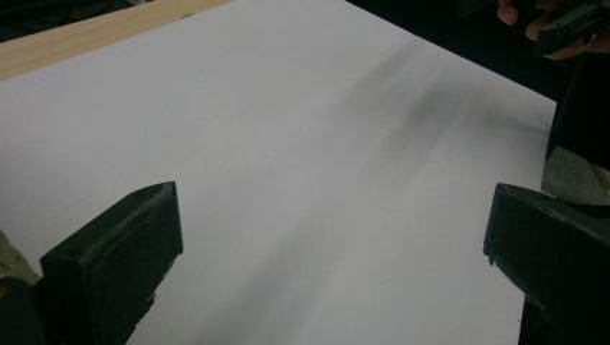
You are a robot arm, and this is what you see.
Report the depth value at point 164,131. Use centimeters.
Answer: I'd estimate 30.1 cm.
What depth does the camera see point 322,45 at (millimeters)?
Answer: Maybe 459 mm.
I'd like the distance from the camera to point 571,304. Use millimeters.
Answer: That's 63 mm.
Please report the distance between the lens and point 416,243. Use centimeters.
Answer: The depth is 27.9 cm.
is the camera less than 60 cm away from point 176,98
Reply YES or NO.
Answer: YES.
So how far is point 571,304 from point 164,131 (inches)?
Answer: Roughly 12.3 in in a straight line.
